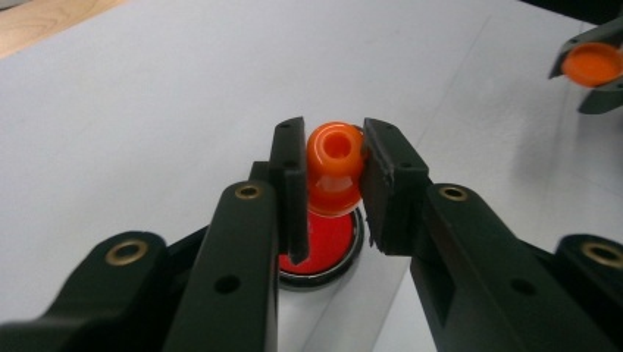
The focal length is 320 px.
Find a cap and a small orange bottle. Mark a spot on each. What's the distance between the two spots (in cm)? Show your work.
Cap: at (594, 65), depth ≈ 17.5 cm
Small orange bottle: at (334, 165), depth ≈ 10.1 cm
Difference across the image ≈ 16.0 cm
Depth difference = 17.5 - 10.1 = 7.4 cm
Straight-line distance = √(difference across the image² + depth difference²) = √(16.0² + 7.4²) = 17.6 cm
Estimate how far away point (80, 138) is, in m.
0.206
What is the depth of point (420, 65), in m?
0.288
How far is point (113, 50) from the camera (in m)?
0.256
